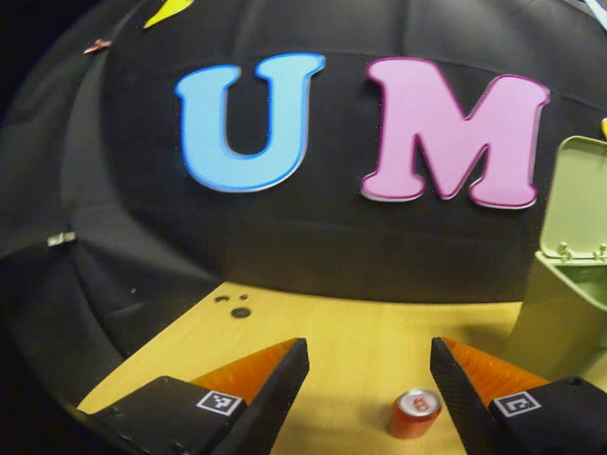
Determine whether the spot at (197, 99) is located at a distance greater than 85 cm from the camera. No
